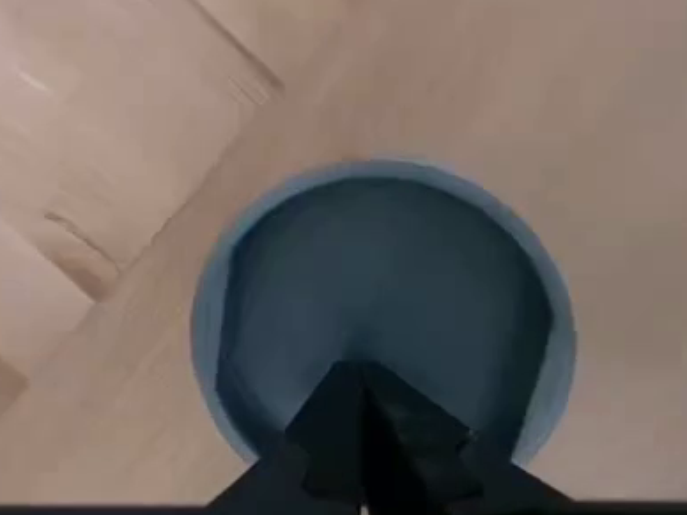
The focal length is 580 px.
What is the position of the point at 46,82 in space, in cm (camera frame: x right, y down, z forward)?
(-8.9, -5.2, 16.8)

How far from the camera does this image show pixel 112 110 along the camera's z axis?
0.169 meters

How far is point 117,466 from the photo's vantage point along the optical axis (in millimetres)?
144

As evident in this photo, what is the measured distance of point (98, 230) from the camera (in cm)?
17.7

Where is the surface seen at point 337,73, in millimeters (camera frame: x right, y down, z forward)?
(-2, -38, 121)

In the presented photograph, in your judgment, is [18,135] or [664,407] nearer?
[664,407]

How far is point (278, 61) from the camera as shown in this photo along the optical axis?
163 mm

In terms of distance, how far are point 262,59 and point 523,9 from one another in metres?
0.076

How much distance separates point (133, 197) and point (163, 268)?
51 millimetres

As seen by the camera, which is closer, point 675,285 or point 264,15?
point 675,285

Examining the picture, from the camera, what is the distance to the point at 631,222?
12.2cm

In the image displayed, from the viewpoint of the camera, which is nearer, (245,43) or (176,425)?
(176,425)

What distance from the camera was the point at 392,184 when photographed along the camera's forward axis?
12.6 cm

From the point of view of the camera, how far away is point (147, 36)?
164 mm

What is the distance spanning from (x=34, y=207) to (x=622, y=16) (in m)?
0.166

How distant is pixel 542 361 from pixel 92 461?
115mm

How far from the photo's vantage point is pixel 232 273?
0.132 m

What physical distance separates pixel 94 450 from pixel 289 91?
0.103m

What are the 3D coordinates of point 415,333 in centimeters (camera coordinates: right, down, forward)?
(1.6, 1.7, 13.0)

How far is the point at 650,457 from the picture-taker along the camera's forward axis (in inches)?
5.40

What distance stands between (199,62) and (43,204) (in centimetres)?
6.7
